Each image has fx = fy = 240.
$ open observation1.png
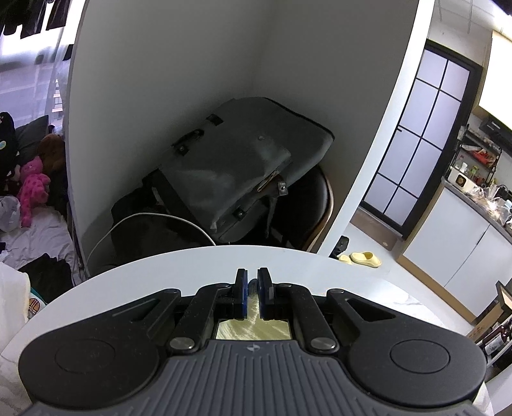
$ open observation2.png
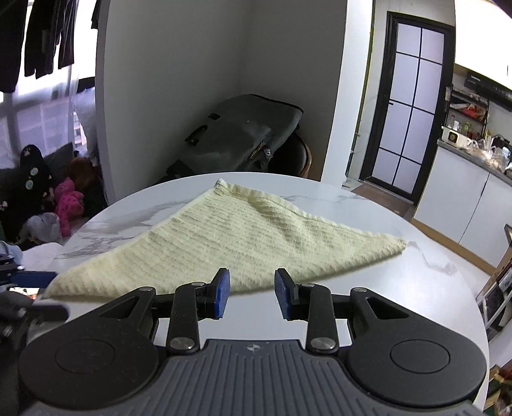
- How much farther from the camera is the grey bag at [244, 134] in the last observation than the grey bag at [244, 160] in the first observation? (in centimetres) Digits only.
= 20.0
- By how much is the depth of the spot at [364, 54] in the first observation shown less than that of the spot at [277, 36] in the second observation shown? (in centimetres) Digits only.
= 25.8
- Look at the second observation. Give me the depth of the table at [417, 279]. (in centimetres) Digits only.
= 25.4
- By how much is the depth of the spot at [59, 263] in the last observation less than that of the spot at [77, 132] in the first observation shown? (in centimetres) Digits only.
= 25.8
